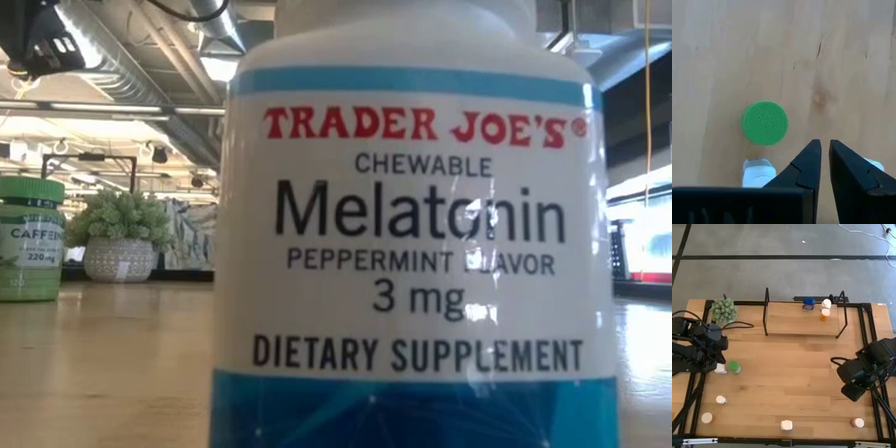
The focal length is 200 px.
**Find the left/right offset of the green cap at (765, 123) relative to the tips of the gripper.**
5 centimeters left

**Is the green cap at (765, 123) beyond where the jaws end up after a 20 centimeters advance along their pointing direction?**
no

